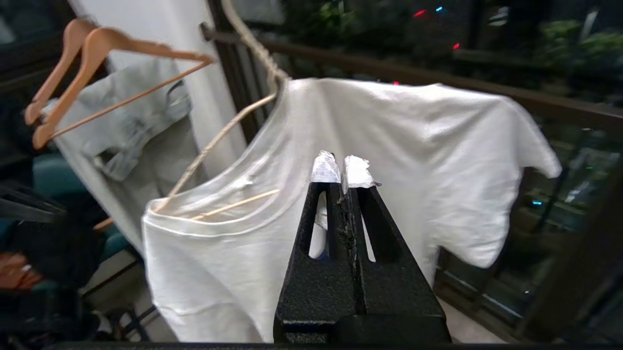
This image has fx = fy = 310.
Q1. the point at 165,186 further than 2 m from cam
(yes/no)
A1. No.

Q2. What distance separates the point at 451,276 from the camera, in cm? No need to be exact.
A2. 104 cm.

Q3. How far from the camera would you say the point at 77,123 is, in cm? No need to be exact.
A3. 85 cm.

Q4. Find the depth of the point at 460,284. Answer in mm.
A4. 1029 mm.

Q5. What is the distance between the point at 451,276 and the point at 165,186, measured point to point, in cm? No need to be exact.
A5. 100 cm.

